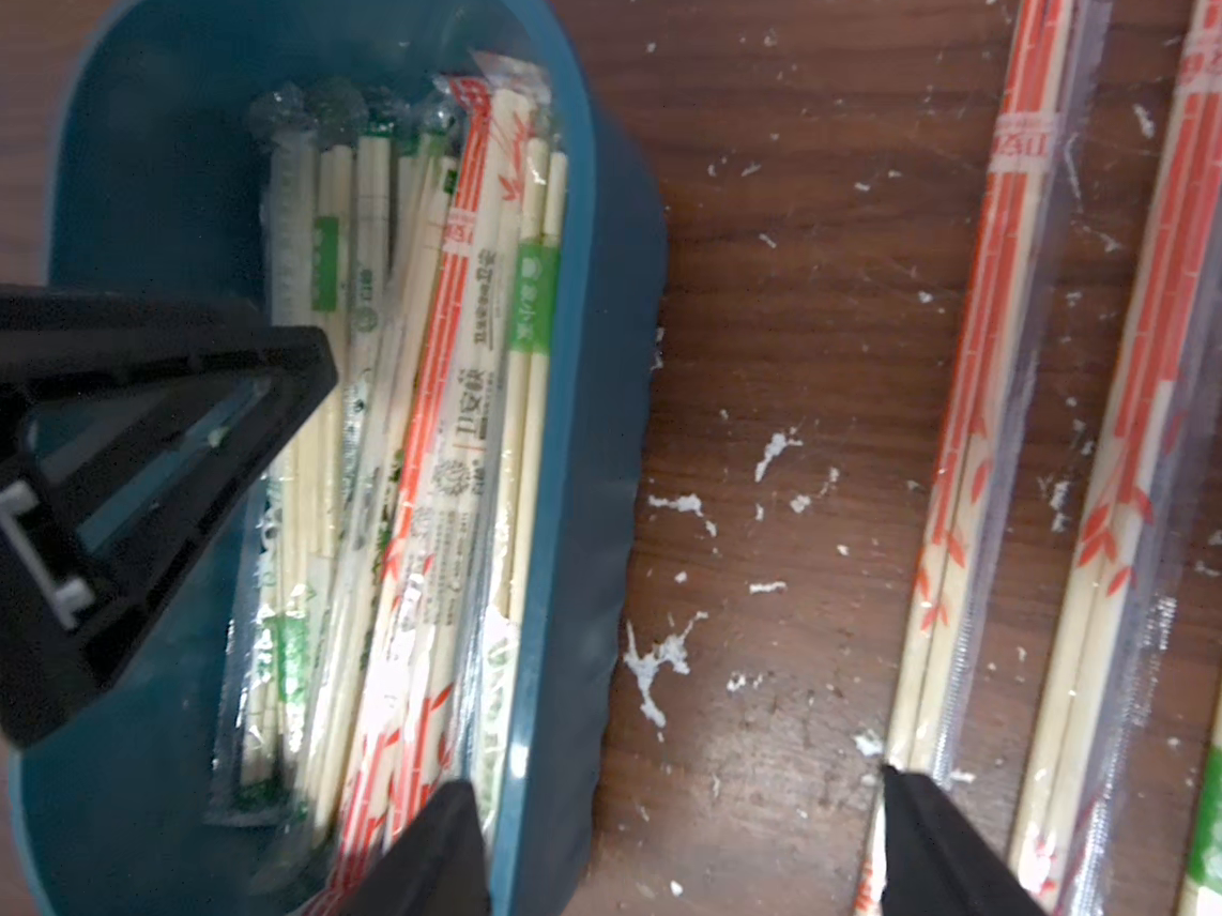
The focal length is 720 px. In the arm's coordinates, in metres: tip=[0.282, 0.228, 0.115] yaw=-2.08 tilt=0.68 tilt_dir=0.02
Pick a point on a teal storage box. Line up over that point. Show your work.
Teal storage box: pixel (235, 26)
Where the gripper would land: (810, 667)
Gap right in the image ≈ -0.129 m
Gap up in the image ≈ 0.150 m
Image right, in the arm's axes = (cos(yaw), sin(yaw)) = (cos(-2.08), sin(-2.08)) = (-0.487, -0.873)
Image up, in the arm's axes = (-sin(yaw), cos(yaw)) = (0.873, -0.487)
Move = gap right × image right + gap up × image up = -0.129 × (-0.487, -0.873) + 0.150 × (0.873, -0.487) = (0.194, 0.040) m
New position = tip + move = (0.282, 0.228) + (0.194, 0.040) = (0.476, 0.268) m
Length of the move = √(0.194² + 0.040²) = 0.198 m
Lined up before moving (within 0.02 m)? 0.198 ≥ 0.02, so no
